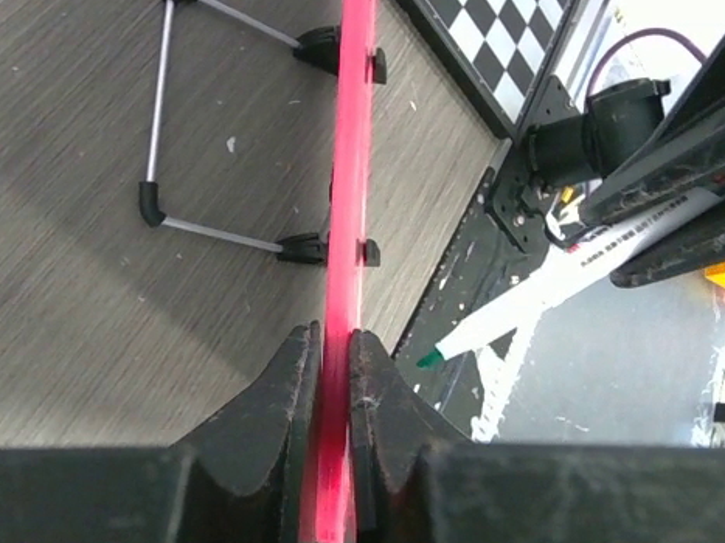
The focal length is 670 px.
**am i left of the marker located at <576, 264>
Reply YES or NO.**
YES

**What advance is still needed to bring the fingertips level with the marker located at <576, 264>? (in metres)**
It's 0.019 m.

